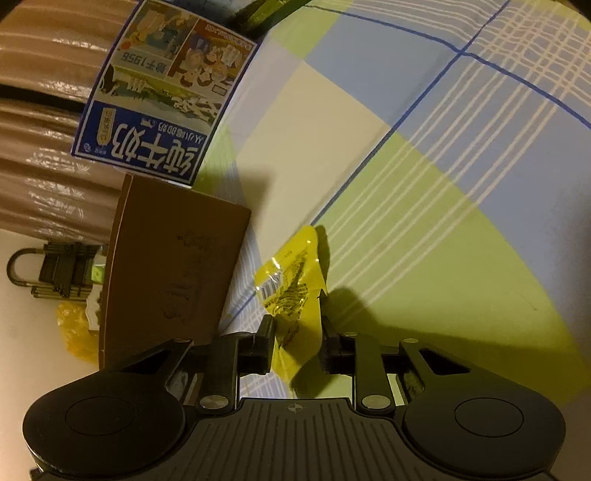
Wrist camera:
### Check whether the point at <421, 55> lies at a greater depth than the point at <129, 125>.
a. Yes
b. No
b

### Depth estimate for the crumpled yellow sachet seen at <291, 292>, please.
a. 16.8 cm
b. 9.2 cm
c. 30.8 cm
a

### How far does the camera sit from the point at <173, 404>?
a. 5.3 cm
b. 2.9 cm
a

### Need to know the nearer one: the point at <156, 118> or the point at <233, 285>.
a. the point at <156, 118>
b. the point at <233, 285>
b

